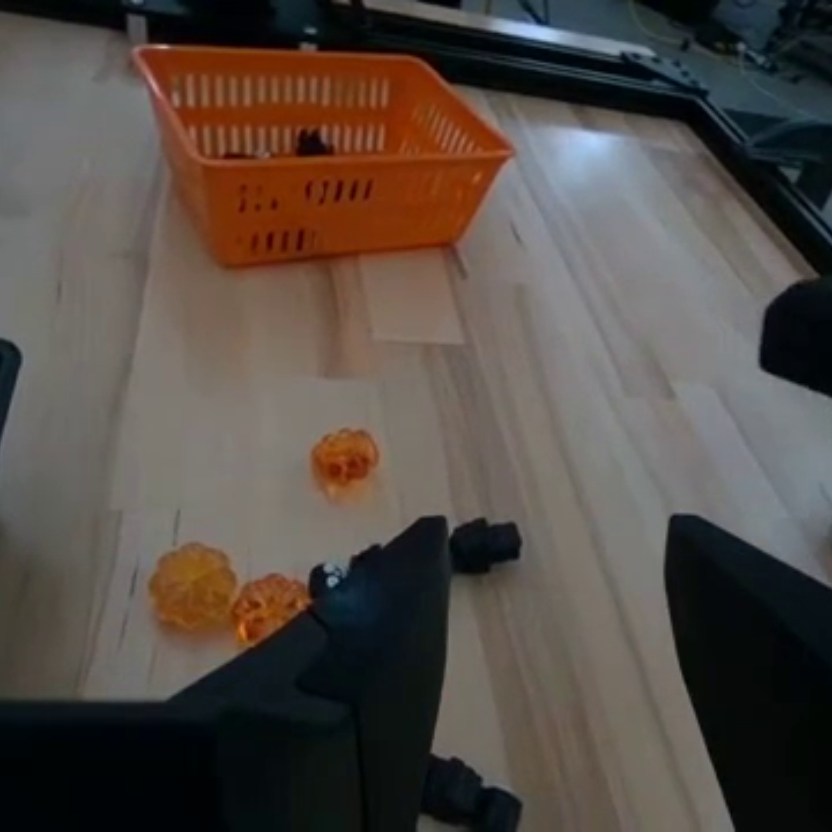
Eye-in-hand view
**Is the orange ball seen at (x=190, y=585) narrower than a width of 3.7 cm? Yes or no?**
Yes

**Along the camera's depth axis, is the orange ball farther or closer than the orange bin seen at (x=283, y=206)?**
Closer

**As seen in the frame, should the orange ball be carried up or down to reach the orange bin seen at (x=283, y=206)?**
Up

